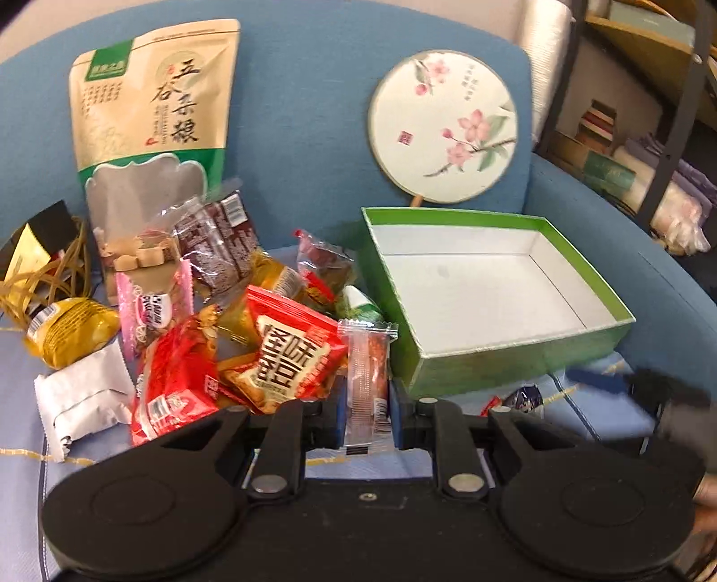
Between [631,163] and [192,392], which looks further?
[631,163]

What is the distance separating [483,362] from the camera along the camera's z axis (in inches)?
9.85

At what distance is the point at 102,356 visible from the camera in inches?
8.05

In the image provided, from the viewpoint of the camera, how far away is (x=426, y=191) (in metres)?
0.403

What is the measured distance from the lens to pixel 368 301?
0.920ft

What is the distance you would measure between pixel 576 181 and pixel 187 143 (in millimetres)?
533

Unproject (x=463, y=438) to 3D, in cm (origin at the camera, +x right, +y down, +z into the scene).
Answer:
(2.4, 3.4, 7.8)

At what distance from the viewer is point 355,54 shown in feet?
1.003

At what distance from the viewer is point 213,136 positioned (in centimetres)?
27.2

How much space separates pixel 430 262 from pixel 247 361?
271 millimetres

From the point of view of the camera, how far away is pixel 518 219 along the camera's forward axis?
0.420 m

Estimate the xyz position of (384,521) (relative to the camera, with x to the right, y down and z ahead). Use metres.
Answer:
(0.003, 0.038, 0.050)

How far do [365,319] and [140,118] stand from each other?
284 millimetres

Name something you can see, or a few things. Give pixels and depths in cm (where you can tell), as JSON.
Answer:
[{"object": "clear-wrapped sausage stick", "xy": [369, 381]}, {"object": "blue armchair", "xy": [305, 112], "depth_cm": 32.1}, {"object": "empty green box", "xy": [493, 291], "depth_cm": 39.0}]

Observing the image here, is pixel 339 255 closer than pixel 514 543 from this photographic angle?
No

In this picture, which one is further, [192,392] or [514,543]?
[192,392]

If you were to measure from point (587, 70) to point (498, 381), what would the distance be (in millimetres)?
670

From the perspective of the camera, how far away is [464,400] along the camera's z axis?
277 mm
